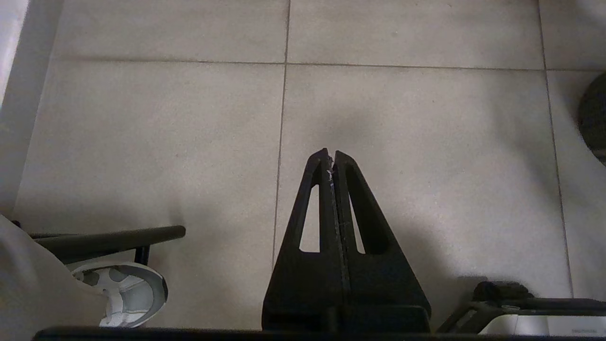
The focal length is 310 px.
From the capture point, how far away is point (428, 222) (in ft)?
2.107

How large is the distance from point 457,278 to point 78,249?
65.1 centimetres

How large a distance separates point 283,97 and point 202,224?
0.331 m

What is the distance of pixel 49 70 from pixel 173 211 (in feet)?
1.523

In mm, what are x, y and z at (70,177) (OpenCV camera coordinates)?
(-525, 13, 687)

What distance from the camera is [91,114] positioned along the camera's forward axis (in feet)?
2.332

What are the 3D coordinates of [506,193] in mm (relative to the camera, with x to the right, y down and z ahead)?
(427, 46, 646)

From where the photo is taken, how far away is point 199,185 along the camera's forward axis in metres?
0.674

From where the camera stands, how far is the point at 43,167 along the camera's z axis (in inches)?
27.33

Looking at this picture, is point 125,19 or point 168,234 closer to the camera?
point 168,234

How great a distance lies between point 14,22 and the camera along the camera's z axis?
665 millimetres

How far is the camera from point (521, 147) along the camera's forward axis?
663 millimetres

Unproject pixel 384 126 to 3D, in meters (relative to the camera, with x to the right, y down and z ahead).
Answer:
(0.178, -0.100, 0.683)

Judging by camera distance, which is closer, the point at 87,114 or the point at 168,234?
the point at 168,234

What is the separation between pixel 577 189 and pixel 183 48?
92.6 centimetres

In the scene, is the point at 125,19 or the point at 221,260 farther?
the point at 125,19

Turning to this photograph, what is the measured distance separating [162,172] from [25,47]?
0.414 meters

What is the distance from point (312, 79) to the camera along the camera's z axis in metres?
0.708

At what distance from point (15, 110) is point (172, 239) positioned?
446mm

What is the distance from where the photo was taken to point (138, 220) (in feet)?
2.184

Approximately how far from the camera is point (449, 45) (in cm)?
71.1
